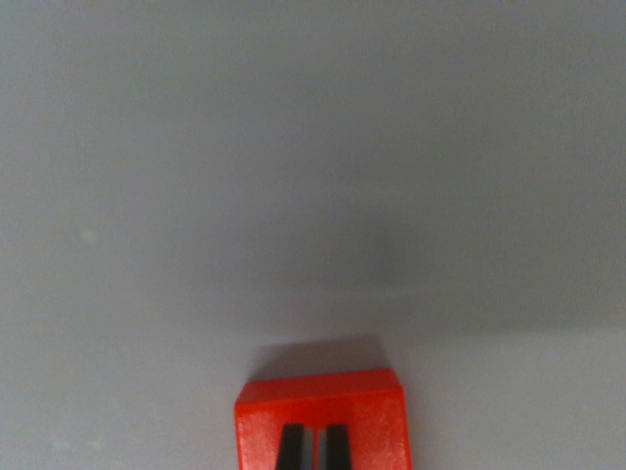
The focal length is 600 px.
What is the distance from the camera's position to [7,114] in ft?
0.552

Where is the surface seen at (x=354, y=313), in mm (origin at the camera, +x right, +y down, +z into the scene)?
(11, 21, 171)

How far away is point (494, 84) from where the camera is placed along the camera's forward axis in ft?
0.553

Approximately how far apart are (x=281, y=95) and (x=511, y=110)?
0.212 ft

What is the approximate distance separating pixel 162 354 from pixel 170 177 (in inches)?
1.99

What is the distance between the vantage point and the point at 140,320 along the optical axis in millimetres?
171

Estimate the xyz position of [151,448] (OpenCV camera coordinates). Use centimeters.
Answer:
(-4.8, 5.9, 17.2)

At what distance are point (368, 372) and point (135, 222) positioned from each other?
0.078 metres

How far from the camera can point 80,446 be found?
0.172m

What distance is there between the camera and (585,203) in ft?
0.558

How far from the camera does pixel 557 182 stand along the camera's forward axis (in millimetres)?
170

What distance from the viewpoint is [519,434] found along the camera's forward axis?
17.3 centimetres

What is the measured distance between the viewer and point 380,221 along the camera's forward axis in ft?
0.557

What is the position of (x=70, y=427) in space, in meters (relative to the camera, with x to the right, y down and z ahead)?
(-0.070, 0.053, 0.172)

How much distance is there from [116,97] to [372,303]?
0.302 ft

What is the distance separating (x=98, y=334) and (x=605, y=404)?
0.146 meters

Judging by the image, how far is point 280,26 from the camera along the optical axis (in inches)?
6.60

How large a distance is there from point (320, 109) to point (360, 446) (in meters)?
0.091
